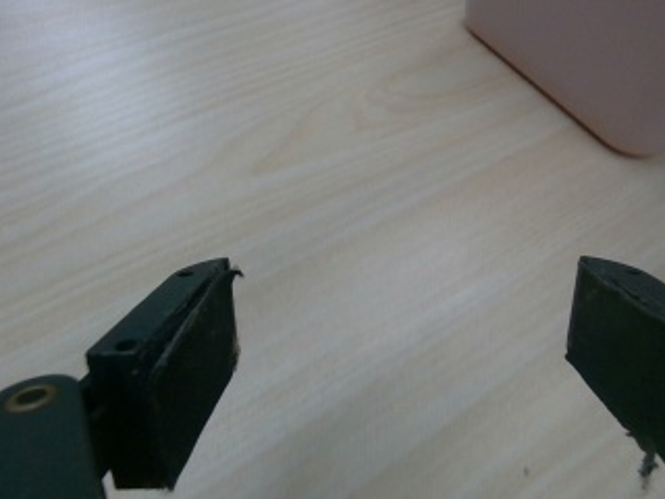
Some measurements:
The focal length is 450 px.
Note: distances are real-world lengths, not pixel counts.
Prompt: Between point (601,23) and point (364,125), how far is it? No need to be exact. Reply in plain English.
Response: Close to 12 cm.

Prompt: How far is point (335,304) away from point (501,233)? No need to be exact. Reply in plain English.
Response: Approximately 8 cm.

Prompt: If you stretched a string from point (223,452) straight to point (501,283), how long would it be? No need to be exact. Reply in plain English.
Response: Around 12 cm.

